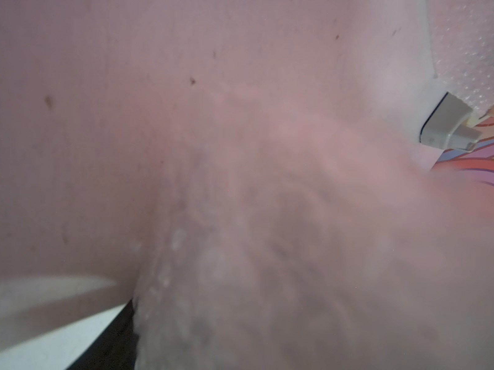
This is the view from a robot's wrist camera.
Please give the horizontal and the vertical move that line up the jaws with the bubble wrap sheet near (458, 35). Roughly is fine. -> right: 0.18 m and up: 0.11 m
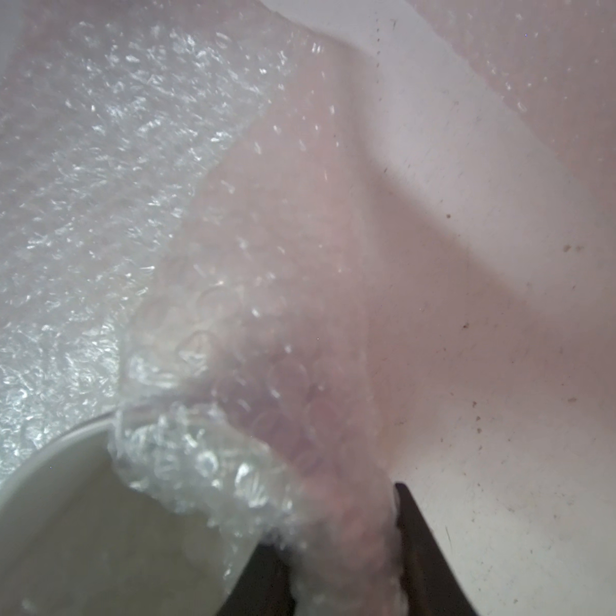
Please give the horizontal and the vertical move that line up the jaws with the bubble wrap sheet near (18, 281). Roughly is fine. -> left: 0.15 m and up: 0.03 m
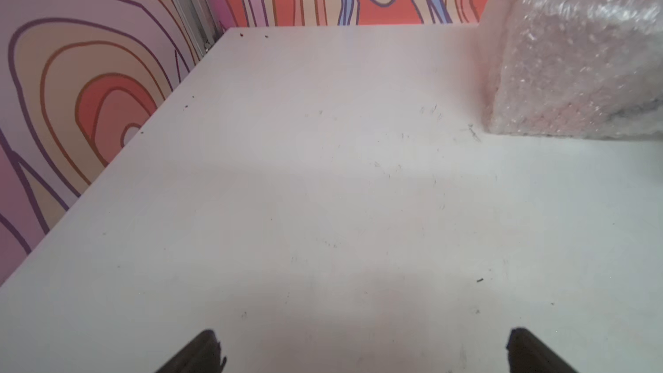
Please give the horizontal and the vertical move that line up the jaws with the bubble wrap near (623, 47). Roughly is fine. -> right: 0.15 m and up: 0.08 m
